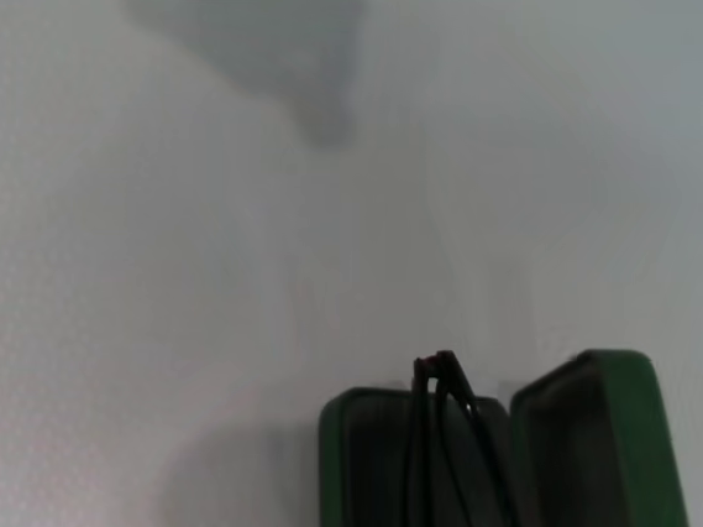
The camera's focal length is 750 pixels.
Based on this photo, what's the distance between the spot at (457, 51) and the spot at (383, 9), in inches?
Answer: About 1.1 inches.
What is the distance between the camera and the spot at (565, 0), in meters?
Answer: Approximately 0.281 meters.
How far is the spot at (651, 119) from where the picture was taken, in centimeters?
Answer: Its depth is about 27.8 centimeters.
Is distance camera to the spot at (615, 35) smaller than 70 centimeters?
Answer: Yes.
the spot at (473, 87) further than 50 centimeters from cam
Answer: No.
